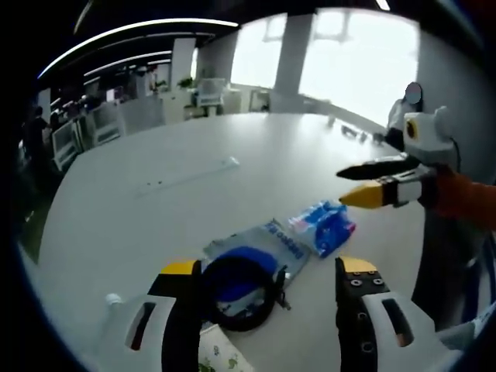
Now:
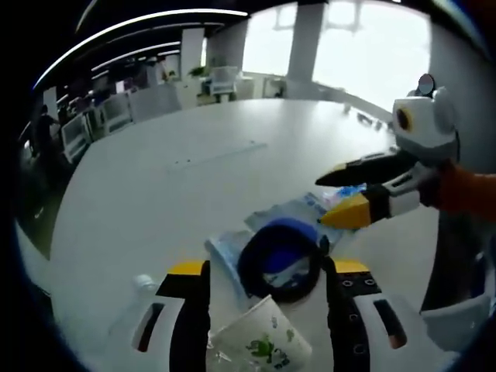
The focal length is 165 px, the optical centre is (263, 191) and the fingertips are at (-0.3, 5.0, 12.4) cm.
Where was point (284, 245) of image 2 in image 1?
[238, 275]
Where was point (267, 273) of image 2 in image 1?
[222, 302]
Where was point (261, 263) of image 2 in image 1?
[215, 291]
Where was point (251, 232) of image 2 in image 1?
[208, 260]
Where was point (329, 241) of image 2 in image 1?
[287, 274]
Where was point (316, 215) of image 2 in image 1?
[278, 243]
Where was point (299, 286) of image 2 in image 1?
[253, 316]
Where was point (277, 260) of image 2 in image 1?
[231, 290]
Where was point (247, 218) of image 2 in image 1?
[206, 247]
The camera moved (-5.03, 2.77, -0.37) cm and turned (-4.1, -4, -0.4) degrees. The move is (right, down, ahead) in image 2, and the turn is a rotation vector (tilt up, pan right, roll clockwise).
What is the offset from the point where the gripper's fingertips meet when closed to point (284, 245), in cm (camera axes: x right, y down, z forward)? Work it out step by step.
In image 1: (238, 275)
Lens distortion: too large to triangulate
Depth by eye ≈ 22.7 cm
Right of the camera ≈ 3.0 cm
Down from the camera ≈ 7.8 cm
Offset = (right, down, depth) − fingertips = (3.0, 7.8, 22.7) − (-0.3, 5.0, 12.4) = (3.3, 2.8, 10.3) cm
Between the fingers? no
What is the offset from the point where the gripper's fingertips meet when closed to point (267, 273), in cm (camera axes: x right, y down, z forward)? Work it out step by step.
In image 1: (222, 302)
Lens distortion: too large to triangulate
Depth by eye ≈ 20.1 cm
Right of the camera ≈ 0.6 cm
Down from the camera ≈ 11.1 cm
Offset = (right, down, depth) − fingertips = (0.6, 11.1, 20.1) − (-0.3, 5.0, 12.4) = (0.9, 6.1, 7.7) cm
Between the fingers? no
